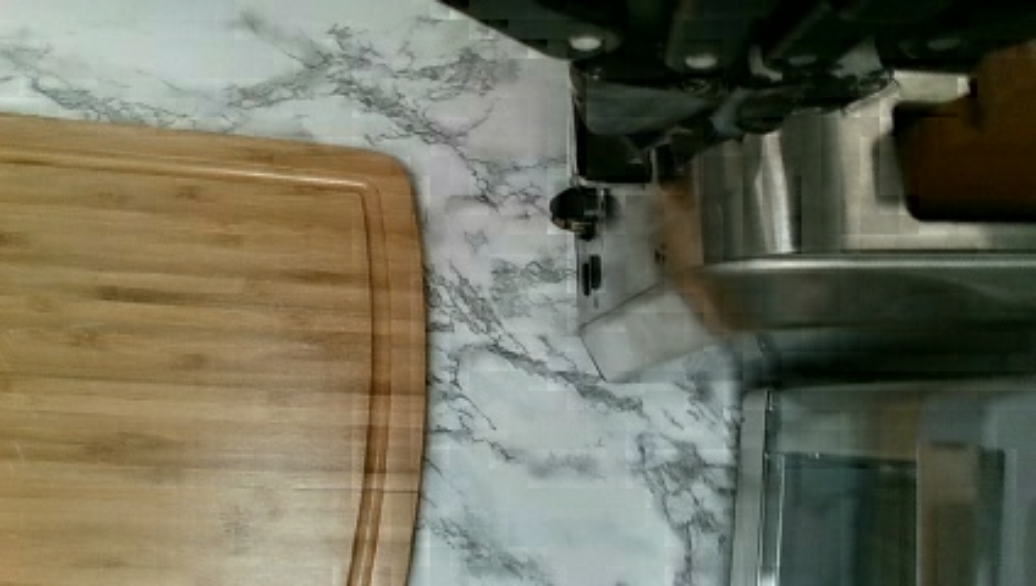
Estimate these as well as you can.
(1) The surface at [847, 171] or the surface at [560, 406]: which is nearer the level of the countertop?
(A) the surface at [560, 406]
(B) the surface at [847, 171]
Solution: A
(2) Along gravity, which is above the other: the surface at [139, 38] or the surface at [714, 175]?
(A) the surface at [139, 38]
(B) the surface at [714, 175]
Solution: B
